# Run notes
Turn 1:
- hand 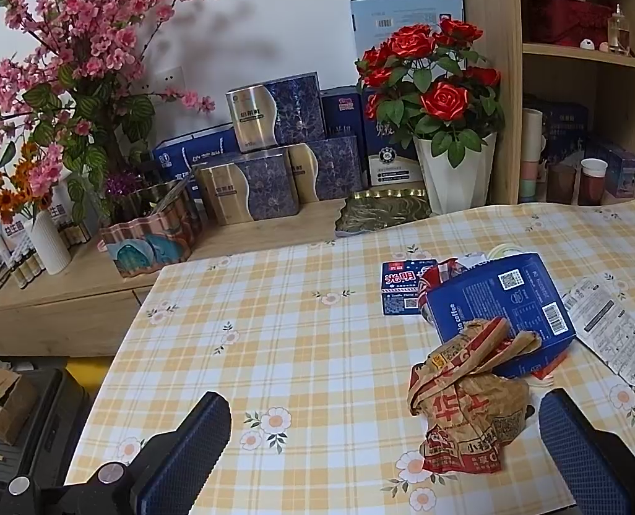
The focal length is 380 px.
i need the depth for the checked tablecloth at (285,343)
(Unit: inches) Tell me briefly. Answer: About 21.2 inches from the camera.
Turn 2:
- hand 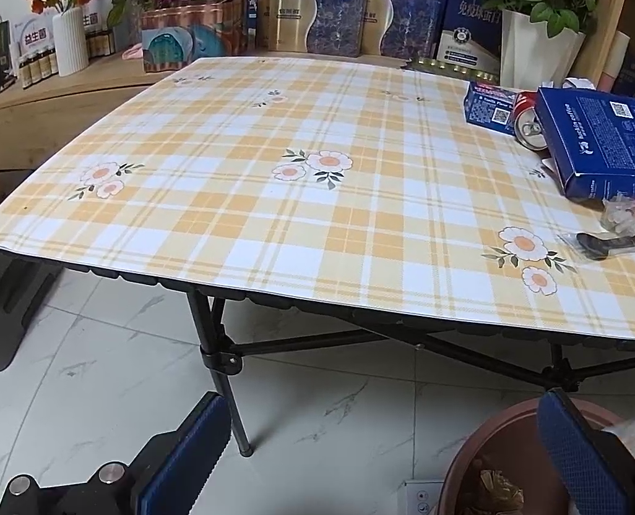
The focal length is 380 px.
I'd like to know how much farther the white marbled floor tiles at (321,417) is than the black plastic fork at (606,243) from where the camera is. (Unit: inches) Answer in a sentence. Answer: I'd say 15.7 inches.
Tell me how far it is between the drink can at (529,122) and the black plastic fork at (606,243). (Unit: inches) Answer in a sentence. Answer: It's about 7.5 inches.
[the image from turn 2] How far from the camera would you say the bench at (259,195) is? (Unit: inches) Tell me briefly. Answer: 11.1 inches.
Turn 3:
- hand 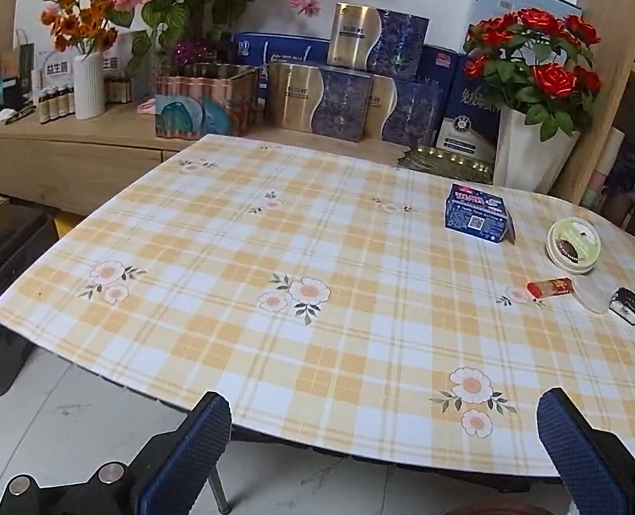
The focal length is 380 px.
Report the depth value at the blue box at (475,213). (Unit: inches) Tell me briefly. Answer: Roughly 19.3 inches.
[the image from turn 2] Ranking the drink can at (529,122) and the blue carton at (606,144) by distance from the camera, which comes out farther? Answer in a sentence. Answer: The drink can lies farther out.
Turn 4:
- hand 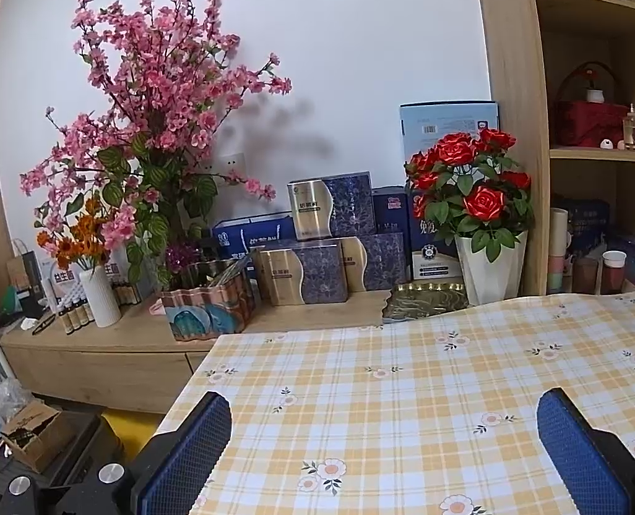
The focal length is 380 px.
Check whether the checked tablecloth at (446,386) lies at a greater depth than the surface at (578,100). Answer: nope
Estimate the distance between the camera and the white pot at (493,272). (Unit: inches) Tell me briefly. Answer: About 31.0 inches.
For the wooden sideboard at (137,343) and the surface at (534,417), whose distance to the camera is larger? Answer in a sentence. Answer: I'd go with the wooden sideboard at (137,343).
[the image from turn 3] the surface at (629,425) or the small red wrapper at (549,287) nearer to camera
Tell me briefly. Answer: Going with the surface at (629,425).
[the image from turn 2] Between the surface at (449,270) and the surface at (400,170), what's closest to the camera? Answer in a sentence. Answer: Pretty sure it's the surface at (449,270).
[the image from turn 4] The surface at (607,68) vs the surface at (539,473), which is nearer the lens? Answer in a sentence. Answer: The surface at (539,473) is closer.
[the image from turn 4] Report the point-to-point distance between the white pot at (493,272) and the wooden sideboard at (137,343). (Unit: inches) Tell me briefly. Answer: About 38.5 inches, straight-line.
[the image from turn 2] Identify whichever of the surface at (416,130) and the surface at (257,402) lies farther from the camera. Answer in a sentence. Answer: I think the surface at (257,402).
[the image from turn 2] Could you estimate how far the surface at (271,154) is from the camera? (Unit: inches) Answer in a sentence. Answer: Its depth is about 13.0 inches.
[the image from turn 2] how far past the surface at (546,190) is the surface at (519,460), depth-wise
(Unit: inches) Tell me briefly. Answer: Around 2.0 inches deeper.
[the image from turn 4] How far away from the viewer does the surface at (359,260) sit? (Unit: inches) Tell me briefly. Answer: Around 40.9 inches.
